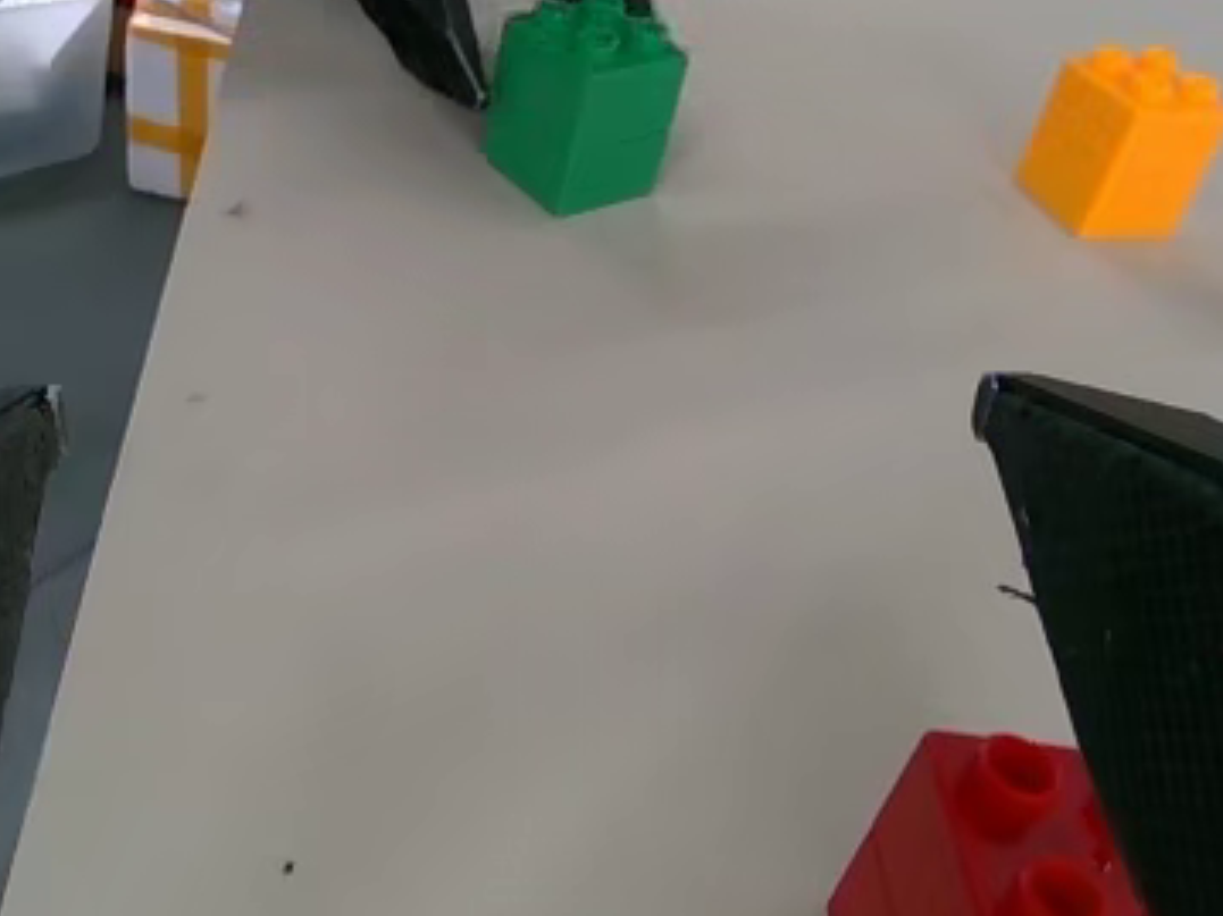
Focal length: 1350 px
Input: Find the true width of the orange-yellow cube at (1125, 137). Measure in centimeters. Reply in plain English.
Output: A grasp on the orange-yellow cube at (1125, 137) requires a jaw opening of about 4.4 centimeters.
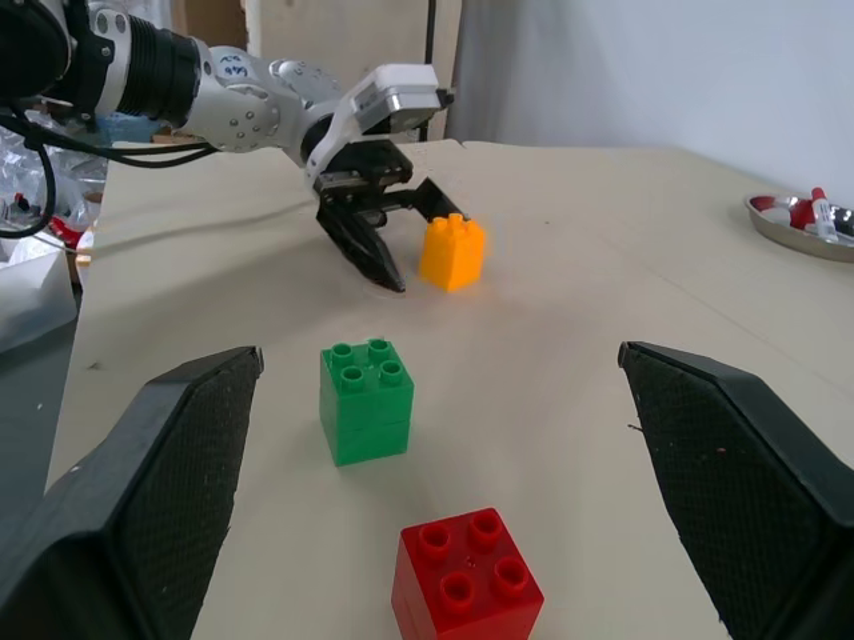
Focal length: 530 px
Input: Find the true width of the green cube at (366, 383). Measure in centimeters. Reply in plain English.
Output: A grasp on the green cube at (366, 383) requires a jaw opening of about 4.0 centimeters.
